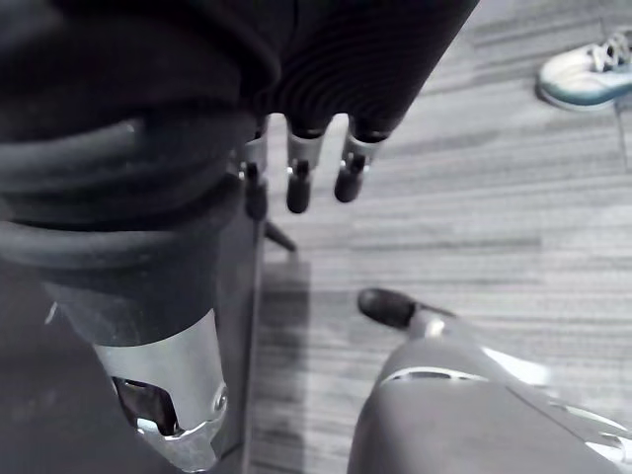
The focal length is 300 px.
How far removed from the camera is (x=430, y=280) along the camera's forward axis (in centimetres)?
58.2

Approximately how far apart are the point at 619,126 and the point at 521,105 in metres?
0.164

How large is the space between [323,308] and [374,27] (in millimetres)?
621

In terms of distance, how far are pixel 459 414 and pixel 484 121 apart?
2.029 feet

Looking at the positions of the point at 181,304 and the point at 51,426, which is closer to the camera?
the point at 181,304

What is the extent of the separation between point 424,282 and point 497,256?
0.137 m

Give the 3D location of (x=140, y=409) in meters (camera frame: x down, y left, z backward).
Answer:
(0.046, 0.047, -0.084)

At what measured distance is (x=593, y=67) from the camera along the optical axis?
1.627ft

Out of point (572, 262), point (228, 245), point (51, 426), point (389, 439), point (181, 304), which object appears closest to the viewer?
point (181, 304)

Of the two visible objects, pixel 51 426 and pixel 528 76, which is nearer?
pixel 51 426

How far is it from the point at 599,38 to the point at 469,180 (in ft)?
1.198

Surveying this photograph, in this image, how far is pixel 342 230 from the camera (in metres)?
0.670

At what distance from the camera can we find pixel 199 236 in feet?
0.205

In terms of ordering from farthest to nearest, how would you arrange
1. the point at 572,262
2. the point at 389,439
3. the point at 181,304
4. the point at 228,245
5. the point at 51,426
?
the point at 572,262
the point at 228,245
the point at 51,426
the point at 389,439
the point at 181,304

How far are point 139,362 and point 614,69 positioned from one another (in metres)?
0.763

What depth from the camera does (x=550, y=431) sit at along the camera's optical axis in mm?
150

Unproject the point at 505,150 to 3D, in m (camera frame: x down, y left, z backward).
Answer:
(-0.187, -0.382, -0.578)

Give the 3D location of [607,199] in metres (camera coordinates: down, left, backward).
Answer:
(-0.081, -0.519, -0.509)

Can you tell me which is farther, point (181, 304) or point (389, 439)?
point (389, 439)

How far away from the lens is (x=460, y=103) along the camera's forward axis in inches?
24.65

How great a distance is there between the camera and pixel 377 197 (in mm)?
650

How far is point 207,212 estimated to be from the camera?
0.063 m

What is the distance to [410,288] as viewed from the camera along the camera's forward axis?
0.594m
